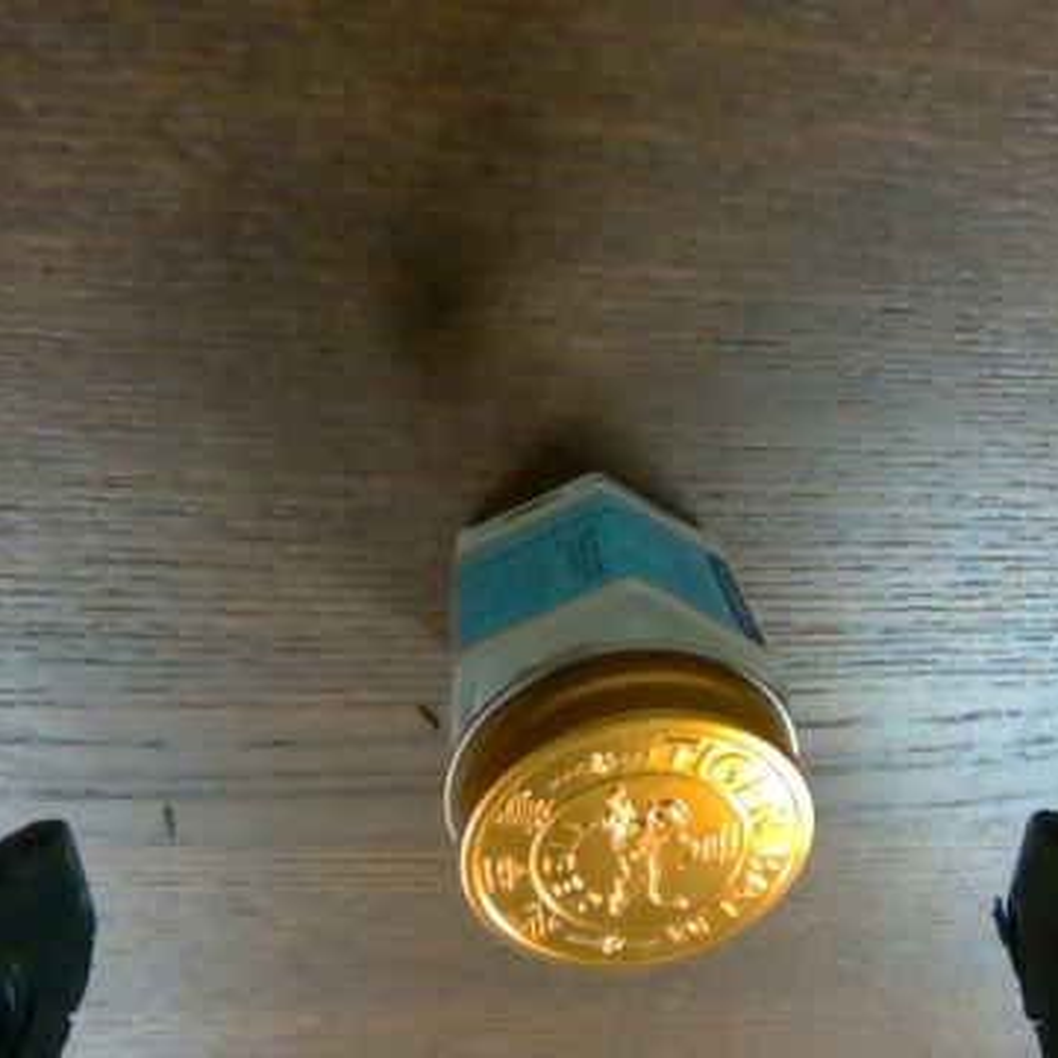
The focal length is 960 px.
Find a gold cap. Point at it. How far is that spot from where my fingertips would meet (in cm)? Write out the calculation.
Where the fingertips would meet: at (548, 868), depth ≈ 9.5 cm
Gold cap: at (636, 833), depth ≈ 9.8 cm
Ahead = object depth − fingertip depth = 9.8 − 9.5 = 0.3 cm
Right of the fingertips ≈ 0.9 cm
Down from the fingertips ≈ -0.3 cm
Total distance = √(ahead² + right² + down²) = √(0.3² + 0.9² + (-0.3)²) = 1.0 cm
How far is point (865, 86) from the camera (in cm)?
11.8
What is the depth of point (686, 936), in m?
0.108
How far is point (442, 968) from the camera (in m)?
0.186
